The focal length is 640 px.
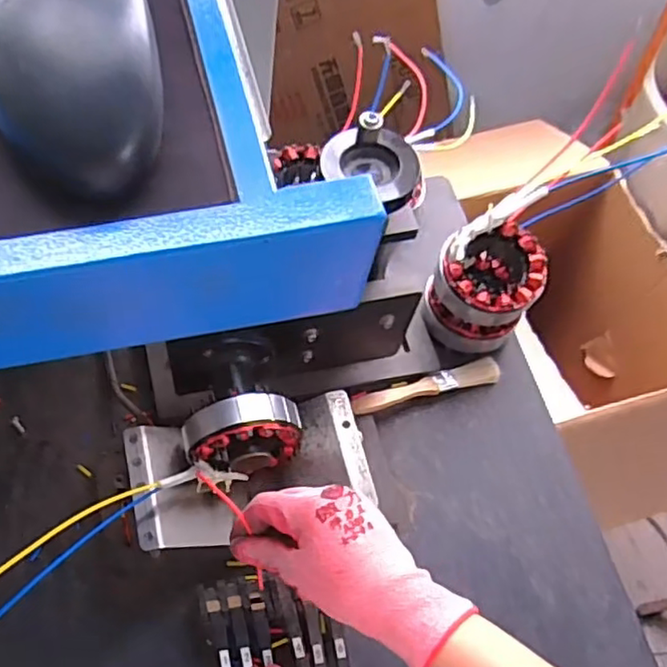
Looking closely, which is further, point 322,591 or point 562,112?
point 562,112

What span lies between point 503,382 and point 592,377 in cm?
73.9

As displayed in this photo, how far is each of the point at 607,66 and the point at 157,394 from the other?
1302mm

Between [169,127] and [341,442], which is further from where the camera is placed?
[341,442]

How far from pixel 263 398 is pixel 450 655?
0.685 ft

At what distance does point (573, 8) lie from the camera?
1.442 metres

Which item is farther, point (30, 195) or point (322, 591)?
point (322, 591)

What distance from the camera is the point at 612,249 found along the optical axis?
122.5 centimetres

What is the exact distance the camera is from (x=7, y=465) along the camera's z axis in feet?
1.657

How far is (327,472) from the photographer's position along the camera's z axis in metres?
0.495

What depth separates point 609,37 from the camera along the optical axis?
1.471 m

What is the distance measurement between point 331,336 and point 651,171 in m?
1.083

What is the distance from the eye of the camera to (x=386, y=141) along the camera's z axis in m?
0.441

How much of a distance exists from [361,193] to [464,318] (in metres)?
0.415

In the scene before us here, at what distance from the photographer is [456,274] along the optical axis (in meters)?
0.590

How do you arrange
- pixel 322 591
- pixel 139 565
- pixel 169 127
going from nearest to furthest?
pixel 169 127 → pixel 322 591 → pixel 139 565

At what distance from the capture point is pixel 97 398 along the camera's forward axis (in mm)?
548

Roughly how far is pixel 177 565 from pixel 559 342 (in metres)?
1.051

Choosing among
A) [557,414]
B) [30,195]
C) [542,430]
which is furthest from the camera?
[557,414]

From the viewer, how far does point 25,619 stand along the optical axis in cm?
43.0

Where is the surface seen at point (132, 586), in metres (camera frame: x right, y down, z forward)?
(-0.159, 0.200, 0.457)

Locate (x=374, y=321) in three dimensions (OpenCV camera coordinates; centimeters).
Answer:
(2.6, -0.3, 51.8)

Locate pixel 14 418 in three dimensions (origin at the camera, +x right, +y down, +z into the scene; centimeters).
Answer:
(-28.7, 7.6, 52.4)
